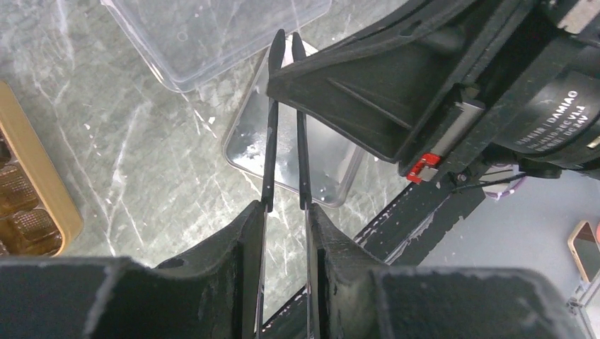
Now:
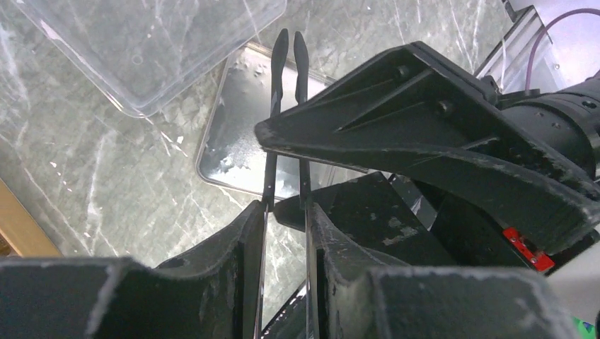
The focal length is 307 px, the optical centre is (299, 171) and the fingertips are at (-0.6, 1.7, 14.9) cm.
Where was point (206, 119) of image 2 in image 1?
[239, 103]
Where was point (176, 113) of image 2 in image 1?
[211, 93]
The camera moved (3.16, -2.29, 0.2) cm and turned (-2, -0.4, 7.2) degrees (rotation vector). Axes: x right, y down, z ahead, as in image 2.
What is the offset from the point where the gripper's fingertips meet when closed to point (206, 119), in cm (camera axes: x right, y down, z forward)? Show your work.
Match in image 1: (239, 103)
Lens distortion: small
Without the rotation = (239, 103) rotated by (2, 0.4, -7.2) degrees = (232, 100)
Shift in x = 232 - 206 = 26 px
Pixels from centre = 232 - 299 = -67 px
Depth = (focal length × move right - pixels from centre × move ahead) / shift = (307 × 3.16 - (-67) × 0.2) / 26 = (970.12 - (-13.4)) / 26 = 983.52 / 26 = 37.8 cm
Right of the camera = (x - centre x) × depth / focal length = (206 - 299) × 37.8 / 307 = -11.5 cm
Down from the camera = (y - centre y) × depth / focal length = (119 - 171) × 37.8 / 307 = -6.4 cm
Offset = (right, down, depth) - fingertips = (-11.5, -6.4, 37.8) - (-0.6, 1.7, 14.9) = (-10.9, -8.1, 22.9) cm
Between the fingers? no
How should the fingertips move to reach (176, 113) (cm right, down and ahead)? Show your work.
Match in image 1: (211, 93)
Lens distortion: small
Without the rotation = (211, 93) rotated by (2, 0.4, -7.2) degrees = (203, 93)
Shift in x = 203 - 176 = 27 px
Pixels from centre = 203 - 299 = -96 px
Depth = (focal length × move right - pixels from centre × move ahead) / shift = (307 × 3.16 - (-96) × 0.2) / 27 = (970.12 - (-19.2)) / 27 = 989.32 / 27 = 36.6 cm
Right of the camera = (x - centre x) × depth / focal length = (176 - 299) × 36.6 / 307 = -14.7 cm
Down from the camera = (y - centre y) × depth / focal length = (113 - 171) × 36.6 / 307 = -6.9 cm
Offset = (right, down, depth) - fingertips = (-14.7, -6.9, 36.6) - (-0.6, 1.7, 14.9) = (-14.1, -8.6, 21.7) cm
Between the fingers? no
